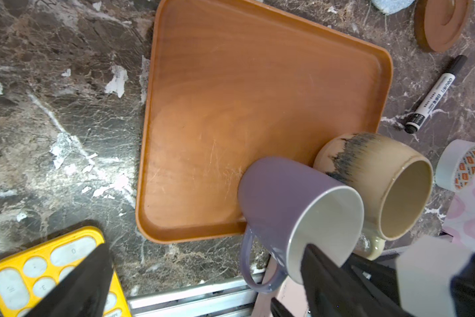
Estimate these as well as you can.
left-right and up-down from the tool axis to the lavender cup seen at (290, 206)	right: 6.8 cm, then down: 4.4 cm
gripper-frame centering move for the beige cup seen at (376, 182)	right: 15.8 cm, then down: 4.5 cm
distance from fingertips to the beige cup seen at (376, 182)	19.2 cm
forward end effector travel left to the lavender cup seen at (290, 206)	7.0 cm
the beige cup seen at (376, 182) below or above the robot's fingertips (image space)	above
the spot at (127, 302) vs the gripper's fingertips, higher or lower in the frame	lower
